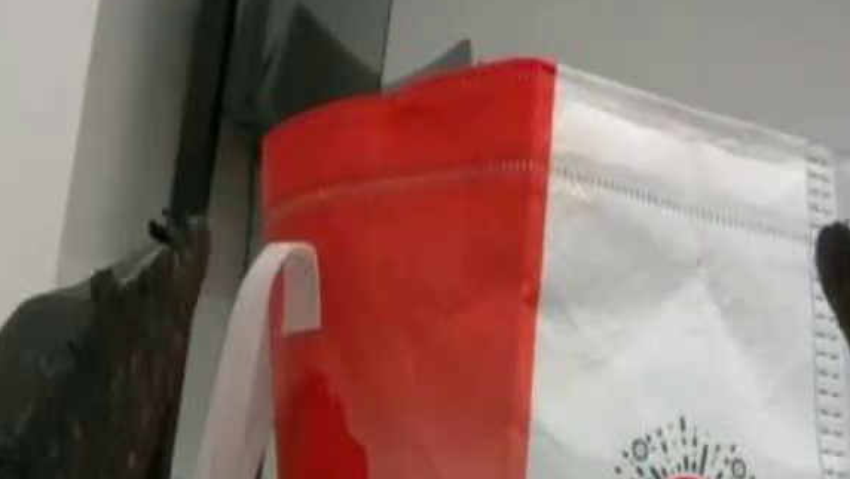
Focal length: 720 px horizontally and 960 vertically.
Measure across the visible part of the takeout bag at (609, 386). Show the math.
Real span ≈ 19.9 cm
Edge pixels: (217, 386), (841, 386)
Span in pixels = 841 − 217 = 624 px
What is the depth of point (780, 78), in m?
2.49
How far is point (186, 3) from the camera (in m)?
1.10
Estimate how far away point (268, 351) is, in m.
0.25
